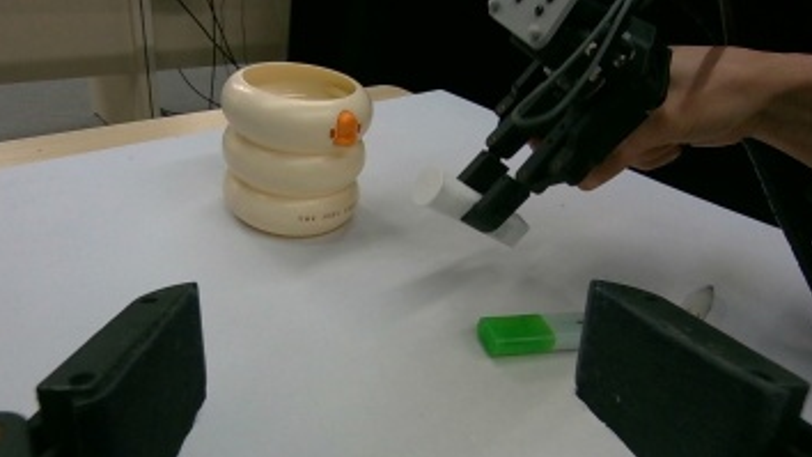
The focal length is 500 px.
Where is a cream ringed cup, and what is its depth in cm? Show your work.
Position in the image: (292, 145)
Edge pixels: (223, 137), (363, 162)
Size in pixels = √((363 − 223)² + (162 − 137)²) = 142 px
Physical size ≈ 9.6 cm
Depth = focal length × physical size ÷ size in pixels = 500 × 9.6 ÷ 142 = 33.8 cm
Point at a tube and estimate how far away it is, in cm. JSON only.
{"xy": [448, 196], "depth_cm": 29.9}
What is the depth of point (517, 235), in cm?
34.1
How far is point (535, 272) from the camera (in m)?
0.37
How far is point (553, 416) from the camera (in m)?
0.26
